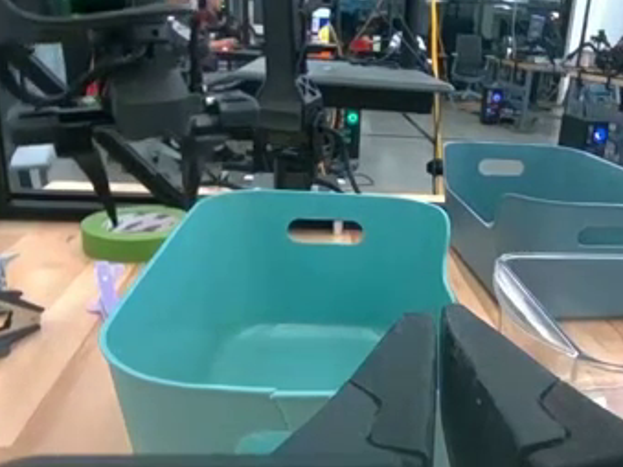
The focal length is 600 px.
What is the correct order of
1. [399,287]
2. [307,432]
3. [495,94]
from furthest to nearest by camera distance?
1. [495,94]
2. [399,287]
3. [307,432]

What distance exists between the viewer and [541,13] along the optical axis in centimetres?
495.4

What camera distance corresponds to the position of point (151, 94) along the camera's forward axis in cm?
43.0

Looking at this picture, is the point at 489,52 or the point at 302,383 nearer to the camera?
the point at 302,383

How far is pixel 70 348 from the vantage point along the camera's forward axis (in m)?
0.485

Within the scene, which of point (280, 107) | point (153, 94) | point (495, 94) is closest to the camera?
point (153, 94)

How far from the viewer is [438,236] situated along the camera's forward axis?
0.463 meters

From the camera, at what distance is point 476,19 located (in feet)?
16.402

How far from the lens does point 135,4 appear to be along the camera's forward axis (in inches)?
17.07

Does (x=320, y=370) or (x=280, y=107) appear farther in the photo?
(x=280, y=107)

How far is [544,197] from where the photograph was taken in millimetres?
727

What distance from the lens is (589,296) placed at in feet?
1.718

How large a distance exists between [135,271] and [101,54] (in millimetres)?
252

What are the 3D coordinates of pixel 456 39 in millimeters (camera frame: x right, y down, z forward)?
(1276, -1698, 5079)

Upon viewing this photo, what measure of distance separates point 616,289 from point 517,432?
20.96 inches

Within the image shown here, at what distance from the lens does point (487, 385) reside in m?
0.072

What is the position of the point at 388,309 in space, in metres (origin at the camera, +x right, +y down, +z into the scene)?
(0.065, 0.063, 0.492)

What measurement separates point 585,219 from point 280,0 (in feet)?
1.316

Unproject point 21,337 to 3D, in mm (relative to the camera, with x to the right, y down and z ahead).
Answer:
(-227, 82, 498)

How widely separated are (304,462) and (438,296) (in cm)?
43.8

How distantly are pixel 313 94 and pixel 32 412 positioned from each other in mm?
465

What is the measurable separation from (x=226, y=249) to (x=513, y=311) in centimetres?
21.2

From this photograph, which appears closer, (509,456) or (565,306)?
(509,456)
